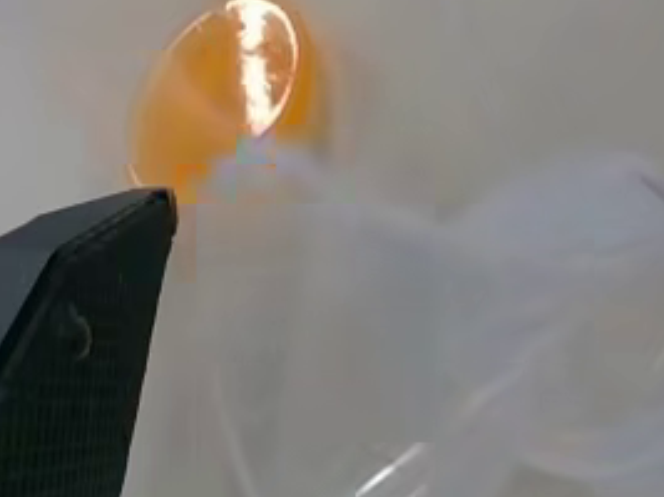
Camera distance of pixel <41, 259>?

7.6 cm

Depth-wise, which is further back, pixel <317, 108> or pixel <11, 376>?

pixel <317, 108>

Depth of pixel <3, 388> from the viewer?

6.6 cm

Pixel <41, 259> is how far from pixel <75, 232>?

0.7 cm

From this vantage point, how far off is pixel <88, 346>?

7.8 cm

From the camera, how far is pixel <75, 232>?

8.2 cm

